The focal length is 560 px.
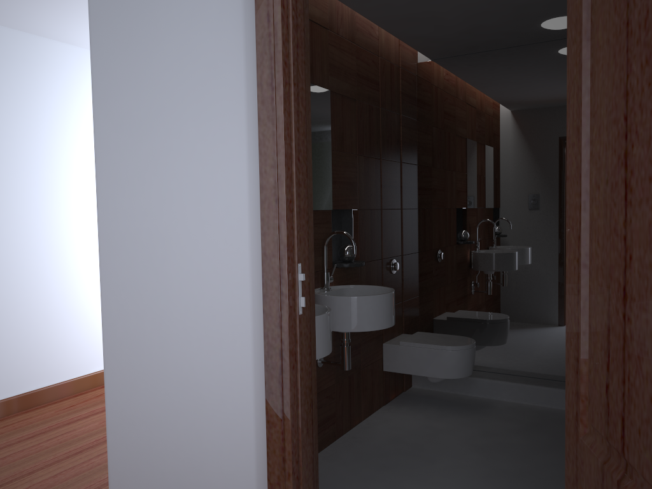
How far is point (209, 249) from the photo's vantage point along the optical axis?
5.48 feet

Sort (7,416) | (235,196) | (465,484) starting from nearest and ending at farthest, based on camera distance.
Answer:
(235,196)
(465,484)
(7,416)

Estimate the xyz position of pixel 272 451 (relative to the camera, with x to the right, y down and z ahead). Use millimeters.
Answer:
(-146, 562, 1531)

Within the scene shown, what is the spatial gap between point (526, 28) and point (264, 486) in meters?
2.96

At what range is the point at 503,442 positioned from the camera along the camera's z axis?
10.0 feet

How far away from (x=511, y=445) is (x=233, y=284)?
2.09 metres

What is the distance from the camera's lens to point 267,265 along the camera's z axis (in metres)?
1.50

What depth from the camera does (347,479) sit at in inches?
105

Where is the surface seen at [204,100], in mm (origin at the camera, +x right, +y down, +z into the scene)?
(-356, -421, 1647)

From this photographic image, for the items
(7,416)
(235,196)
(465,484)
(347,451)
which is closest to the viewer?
(235,196)

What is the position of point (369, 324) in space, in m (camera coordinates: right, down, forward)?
(0.20, 0.37, 2.63)

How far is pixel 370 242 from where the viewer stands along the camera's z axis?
346 centimetres

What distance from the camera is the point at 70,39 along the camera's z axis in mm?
3851

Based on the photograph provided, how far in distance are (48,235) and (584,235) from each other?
367 cm

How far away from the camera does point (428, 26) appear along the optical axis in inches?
129

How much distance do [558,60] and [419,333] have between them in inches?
77.2

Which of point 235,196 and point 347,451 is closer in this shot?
point 235,196

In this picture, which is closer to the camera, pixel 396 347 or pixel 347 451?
pixel 347 451

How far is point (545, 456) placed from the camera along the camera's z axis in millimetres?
2870

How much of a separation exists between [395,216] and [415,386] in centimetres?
124

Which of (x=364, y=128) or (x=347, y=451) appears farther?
(x=364, y=128)

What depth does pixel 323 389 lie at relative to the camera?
2.99 meters

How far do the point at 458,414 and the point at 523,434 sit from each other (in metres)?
0.44
